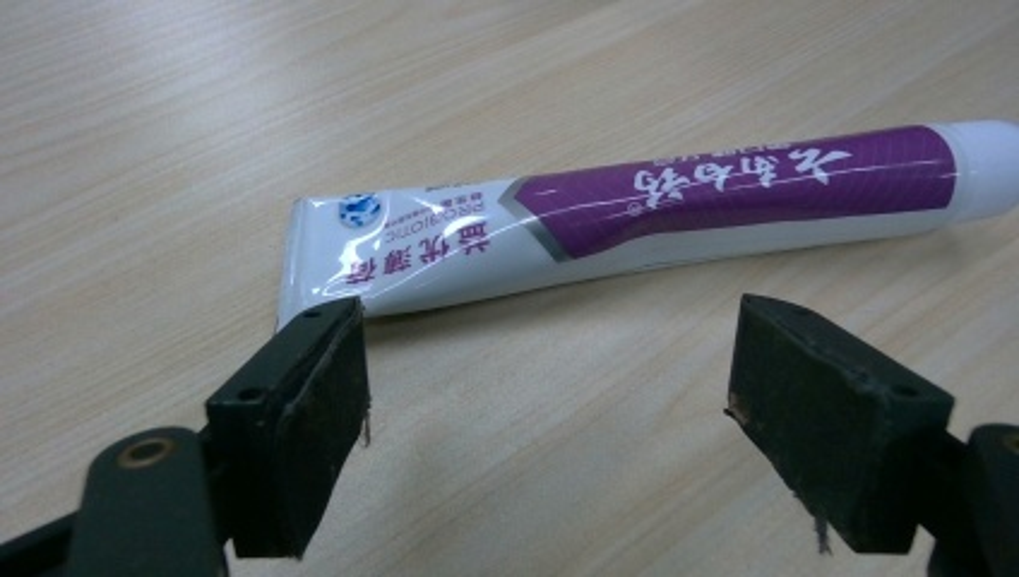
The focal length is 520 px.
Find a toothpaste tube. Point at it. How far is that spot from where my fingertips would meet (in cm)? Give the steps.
Where the fingertips would meet: pixel (554, 323), depth: about 11.4 cm
Toothpaste tube: pixel (414, 248), depth: about 13.7 cm
Ahead = object depth - fingertip depth = 13.7 - 11.4 = 2.3 cm
Right of the fingertips: about -3.4 cm
Down from the fingertips: about -1.8 cm
Straight-line distance = sqrt(ahead^2 + right^2 + down^2) = sqrt(2.3^2 + (-3.4)^2 + (-1.8)^2) = 4.5 cm
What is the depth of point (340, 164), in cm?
17.4
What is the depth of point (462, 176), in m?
0.17
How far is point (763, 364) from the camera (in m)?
0.09
